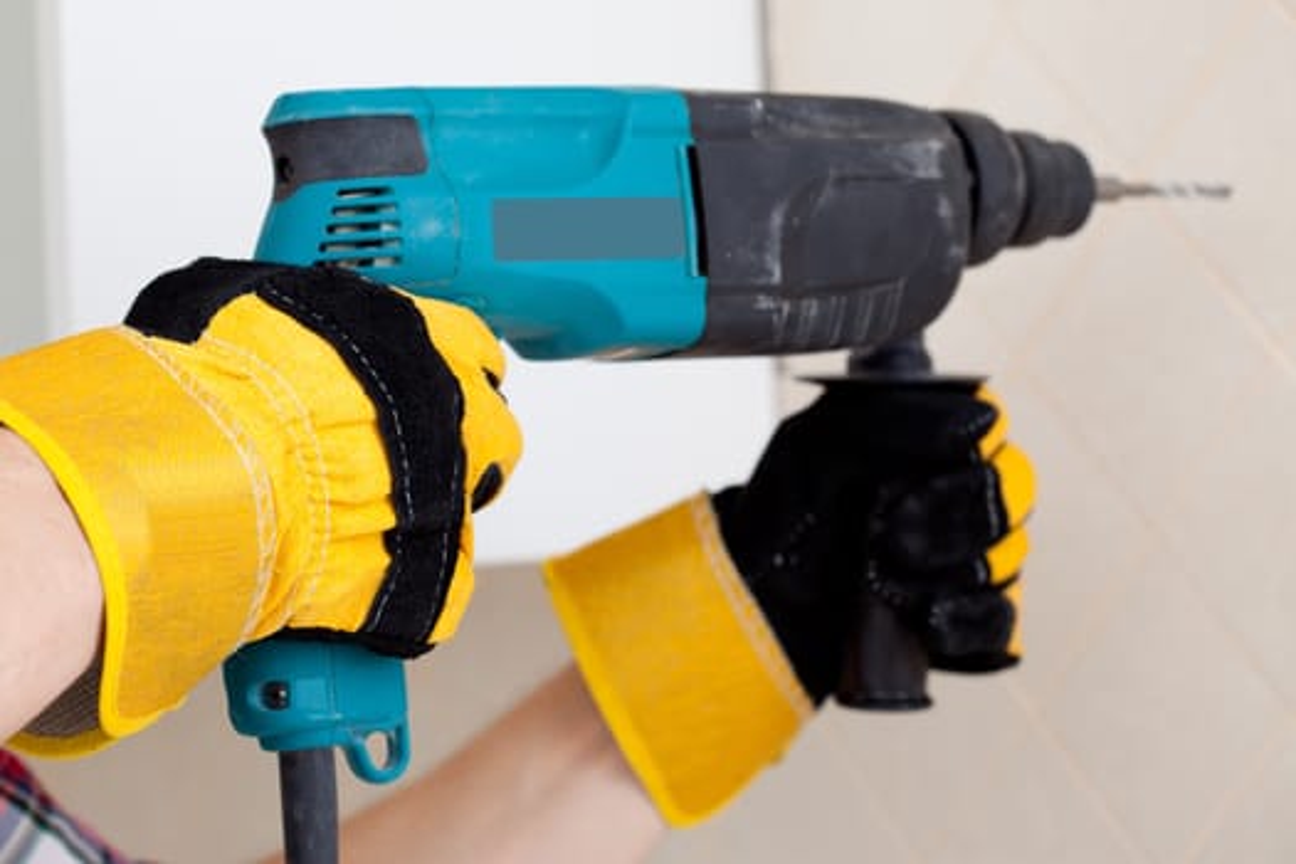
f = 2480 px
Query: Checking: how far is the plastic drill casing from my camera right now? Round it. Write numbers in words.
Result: Ninety-four centimetres
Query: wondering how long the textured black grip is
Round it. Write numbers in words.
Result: Fifteen centimetres
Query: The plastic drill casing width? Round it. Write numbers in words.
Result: Nine centimetres
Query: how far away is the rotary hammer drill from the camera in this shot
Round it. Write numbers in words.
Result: Ninety-seven centimetres
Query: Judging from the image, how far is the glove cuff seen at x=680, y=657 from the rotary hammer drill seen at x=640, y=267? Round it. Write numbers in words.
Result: Twenty centimetres
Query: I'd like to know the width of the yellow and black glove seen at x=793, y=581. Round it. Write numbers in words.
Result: Eleven centimetres
